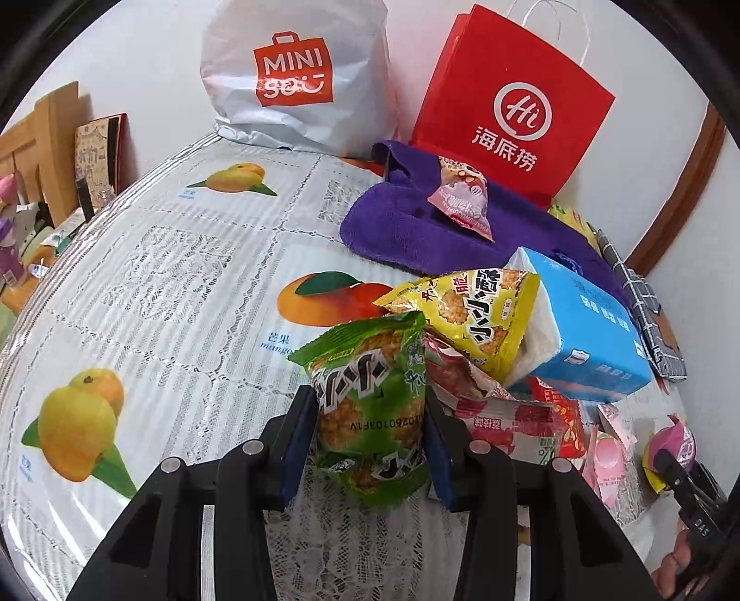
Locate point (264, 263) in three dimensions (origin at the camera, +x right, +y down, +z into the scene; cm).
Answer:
(-6.4, -3.7, 17.0)

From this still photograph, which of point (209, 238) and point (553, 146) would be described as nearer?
point (209, 238)

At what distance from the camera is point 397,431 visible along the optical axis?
0.289 ft

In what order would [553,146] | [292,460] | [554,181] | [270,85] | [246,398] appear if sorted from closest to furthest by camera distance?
1. [292,460]
2. [246,398]
3. [270,85]
4. [553,146]
5. [554,181]

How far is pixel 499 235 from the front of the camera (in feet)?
0.969

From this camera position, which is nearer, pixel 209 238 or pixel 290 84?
pixel 209 238

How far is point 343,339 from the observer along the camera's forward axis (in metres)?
0.100

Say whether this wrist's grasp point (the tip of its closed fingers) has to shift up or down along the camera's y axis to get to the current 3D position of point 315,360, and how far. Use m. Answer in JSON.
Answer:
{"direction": "up", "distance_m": 0.020}

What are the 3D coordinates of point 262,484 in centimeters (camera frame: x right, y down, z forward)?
(-2.7, 4.3, 6.3)

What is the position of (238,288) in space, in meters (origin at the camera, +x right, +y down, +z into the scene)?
(-0.073, -0.019, 0.153)

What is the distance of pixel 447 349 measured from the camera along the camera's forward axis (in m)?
0.138

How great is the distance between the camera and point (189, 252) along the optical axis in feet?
0.519

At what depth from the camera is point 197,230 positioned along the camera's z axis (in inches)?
6.77

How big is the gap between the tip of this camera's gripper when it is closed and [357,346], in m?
0.044

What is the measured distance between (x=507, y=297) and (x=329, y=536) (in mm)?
138

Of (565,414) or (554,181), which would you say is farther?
(554,181)

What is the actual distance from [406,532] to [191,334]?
139 mm

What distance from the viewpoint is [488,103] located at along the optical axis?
9.89 inches

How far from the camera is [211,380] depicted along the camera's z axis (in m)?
0.117

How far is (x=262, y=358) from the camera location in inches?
5.20

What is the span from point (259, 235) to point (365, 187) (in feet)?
0.452

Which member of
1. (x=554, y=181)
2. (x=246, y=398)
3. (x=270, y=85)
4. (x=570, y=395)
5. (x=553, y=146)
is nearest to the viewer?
(x=246, y=398)

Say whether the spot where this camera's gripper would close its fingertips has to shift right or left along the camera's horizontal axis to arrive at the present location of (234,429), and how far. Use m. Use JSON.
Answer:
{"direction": "left", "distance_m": 0.056}

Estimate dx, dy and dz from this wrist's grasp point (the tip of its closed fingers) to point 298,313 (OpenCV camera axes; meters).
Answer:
(-0.037, -0.039, 0.024)

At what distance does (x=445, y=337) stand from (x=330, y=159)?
0.860 ft

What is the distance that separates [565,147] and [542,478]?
0.416m

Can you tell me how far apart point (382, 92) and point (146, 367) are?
345mm
